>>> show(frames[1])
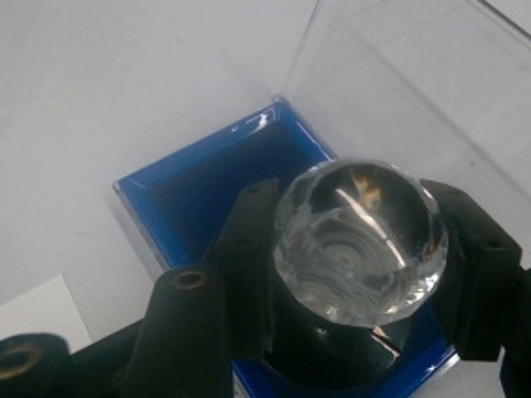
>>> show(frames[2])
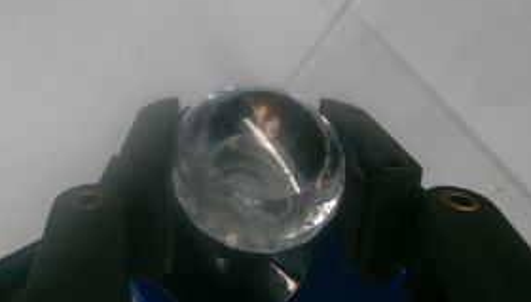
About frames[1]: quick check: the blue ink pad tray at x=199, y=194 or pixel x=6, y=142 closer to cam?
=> The blue ink pad tray at x=199, y=194 is nearer the lens.
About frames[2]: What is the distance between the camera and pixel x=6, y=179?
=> About 15.0 centimeters.
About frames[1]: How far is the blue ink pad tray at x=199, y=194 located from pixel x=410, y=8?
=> 18.9 centimeters or so.
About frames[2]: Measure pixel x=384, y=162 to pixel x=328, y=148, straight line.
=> Roughly 1.2 centimeters in a straight line.
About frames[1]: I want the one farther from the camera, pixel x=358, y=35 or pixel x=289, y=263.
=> Pixel x=358, y=35.
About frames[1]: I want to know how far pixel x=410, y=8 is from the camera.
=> Its depth is about 25.5 centimeters.
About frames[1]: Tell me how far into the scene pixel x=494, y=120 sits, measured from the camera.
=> About 21.0 centimeters.
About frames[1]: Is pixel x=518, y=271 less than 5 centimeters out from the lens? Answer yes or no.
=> No
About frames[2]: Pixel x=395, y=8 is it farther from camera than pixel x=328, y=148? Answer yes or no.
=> Yes
